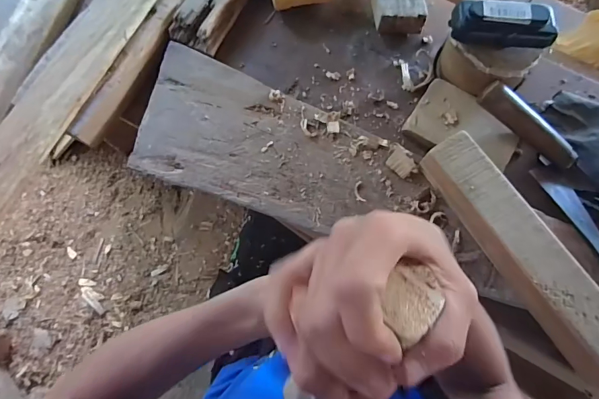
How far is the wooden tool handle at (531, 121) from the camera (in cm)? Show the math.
Endpoints: (485, 88), (574, 164)
True size ≈ 13.2 cm
Size in pixels = √((574 − 485)² + (164 − 88)²) = 117 px
Focal length ≈ 380 px
Distance = focal length × true size / size in pixels = 380 × 13.2 / 117 = 42.9 cm
